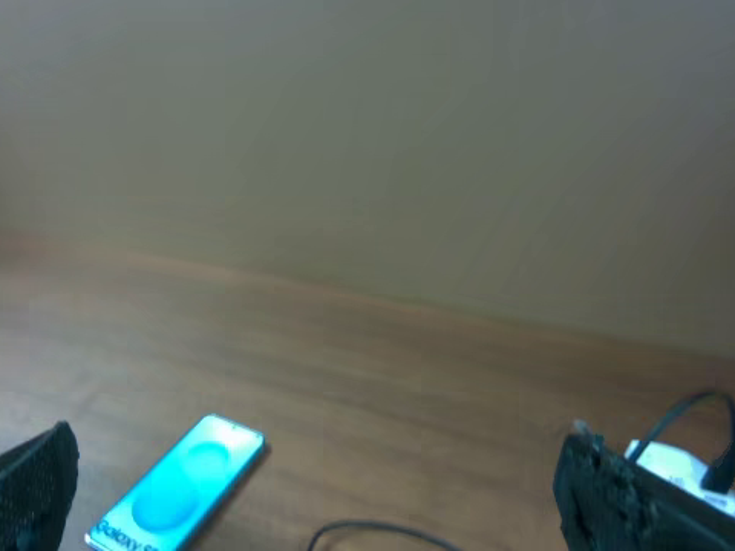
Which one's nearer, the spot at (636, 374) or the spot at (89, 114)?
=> the spot at (636, 374)
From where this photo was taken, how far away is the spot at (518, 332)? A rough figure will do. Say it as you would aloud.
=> sixty-four centimetres
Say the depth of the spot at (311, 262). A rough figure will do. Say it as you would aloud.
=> seventy-two centimetres
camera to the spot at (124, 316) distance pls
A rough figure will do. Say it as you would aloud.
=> sixty-one centimetres
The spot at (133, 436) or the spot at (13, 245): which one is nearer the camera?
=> the spot at (133, 436)
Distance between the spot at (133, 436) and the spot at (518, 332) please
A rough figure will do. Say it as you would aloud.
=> forty-six centimetres
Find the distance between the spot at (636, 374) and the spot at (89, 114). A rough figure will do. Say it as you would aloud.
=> eighty centimetres
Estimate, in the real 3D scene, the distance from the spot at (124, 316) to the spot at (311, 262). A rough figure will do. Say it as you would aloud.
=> twenty-six centimetres
